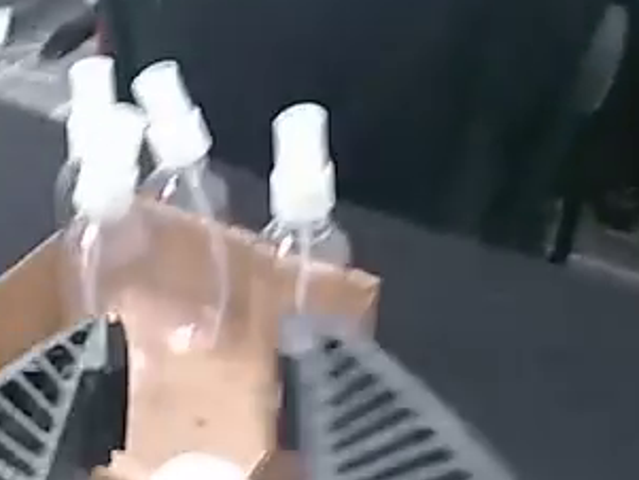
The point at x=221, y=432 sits 39.5cm from the camera.
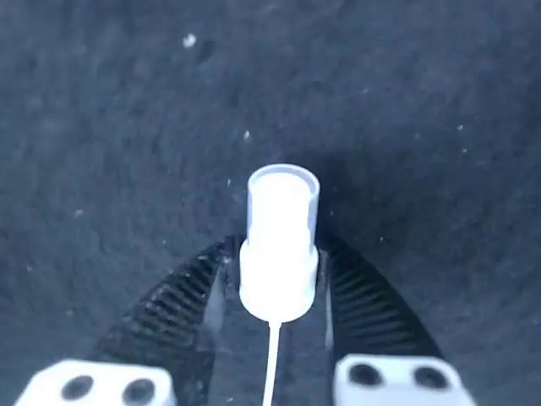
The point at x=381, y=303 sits 9.7cm from the camera.
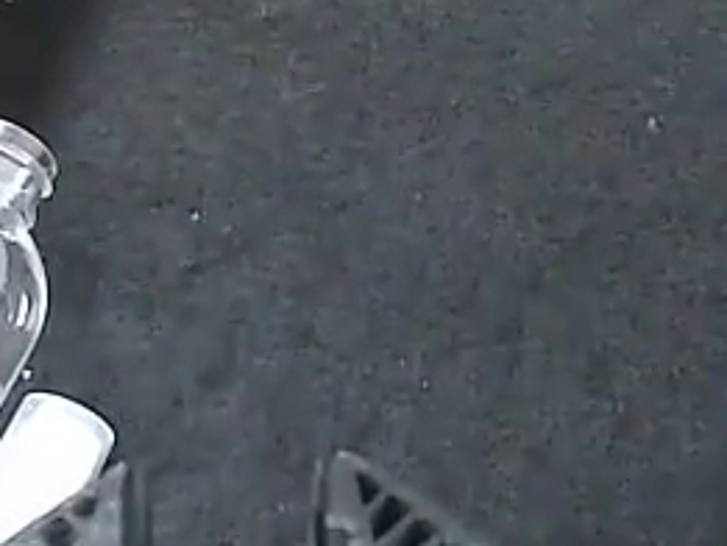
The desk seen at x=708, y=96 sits 24.2cm from the camera.
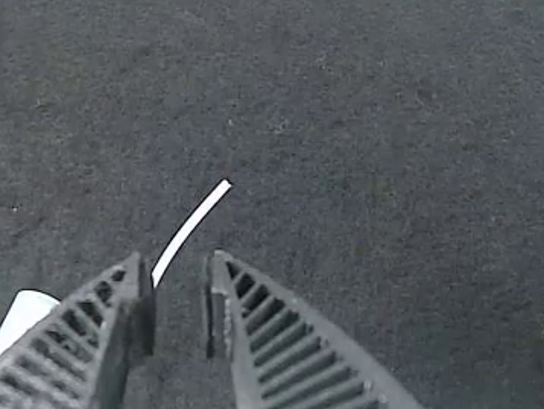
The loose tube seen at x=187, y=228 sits 23.6cm from the camera.
